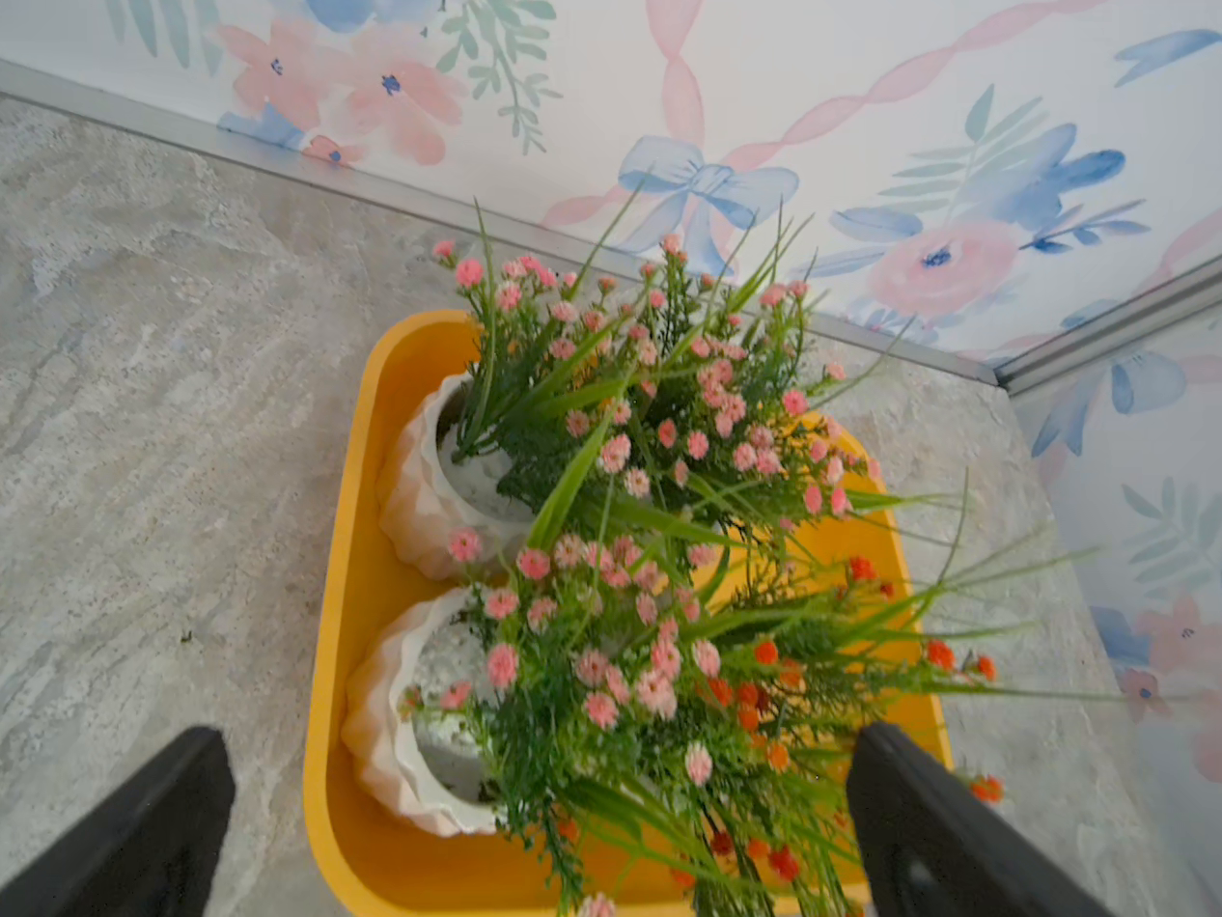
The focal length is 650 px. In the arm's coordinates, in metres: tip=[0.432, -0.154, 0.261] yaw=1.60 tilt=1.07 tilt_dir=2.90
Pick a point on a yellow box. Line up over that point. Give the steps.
Yellow box: at (430, 889)
Spot straight below the gripper: (329, 775)
Offset right in the image ~ 0.045 m
Offset up in the image ~ -0.034 m
Image right, in the arm's axes = (cos(yaw), sin(yaw)) = (cos(1.60), sin(1.60)) = (-0.029, 1.000)
Image up, in the arm's axes = (-sin(yaw), cos(yaw)) = (-1.000, -0.029)
Move = offset right * image right + offset up * image up = 0.045 * (-0.029, 1.000) + (-0.034) * (-1.000, -0.029) = (0.033, 0.046) m
Goal = tip + move = (0.432, -0.154) + (0.033, 0.046) = (0.465, -0.108) m
Distance to move = sqrt(0.033**2 + 0.046**2) = 0.057 m
Already lined up (within 0.02 m)? 0.057 >= 0.02, so no
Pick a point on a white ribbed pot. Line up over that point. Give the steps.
White ribbed pot: at (424, 507)
Spot straight below the gripper: (329, 775)
Offset right in the image ~ 0.027 m
Offset up in the image ~ 0.099 m
Image right, in the arm's axes = (cos(yaw), sin(yaw)) = (cos(1.60), sin(1.60)) = (-0.029, 1.000)
Image up, in the arm's axes = (-sin(yaw), cos(yaw)) = (-1.000, -0.029)
Move = offset right * image right + offset up * image up = 0.027 * (-0.029, 1.000) + 0.099 * (-1.000, -0.029) = (-0.100, 0.024) m
Goal = tip + move = (0.432, -0.154) + (-0.100, 0.024) = (0.332, -0.130) m
Distance to move = sqrt((-0.100)**2 + 0.024**2) = 0.103 m
Already lined up (within 0.02 m)? 0.103 >= 0.02, so no
